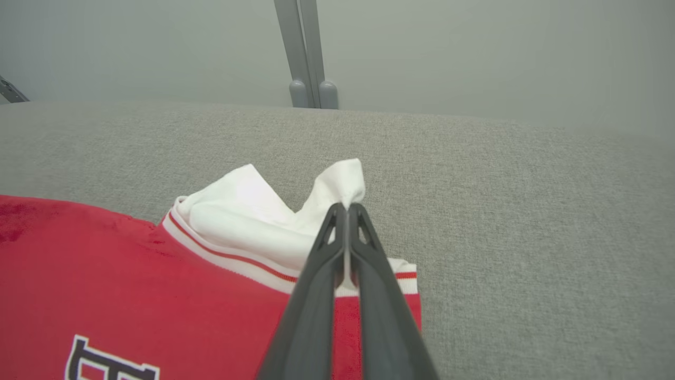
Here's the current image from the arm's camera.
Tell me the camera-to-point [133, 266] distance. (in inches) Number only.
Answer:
6.9
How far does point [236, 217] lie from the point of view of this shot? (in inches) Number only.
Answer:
5.8
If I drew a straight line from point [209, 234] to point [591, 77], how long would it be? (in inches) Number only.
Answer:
24.9
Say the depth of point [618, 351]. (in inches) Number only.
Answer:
5.4
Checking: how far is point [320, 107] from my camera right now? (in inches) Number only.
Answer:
23.5
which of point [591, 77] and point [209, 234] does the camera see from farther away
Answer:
point [591, 77]
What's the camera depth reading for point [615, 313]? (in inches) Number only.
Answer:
5.9
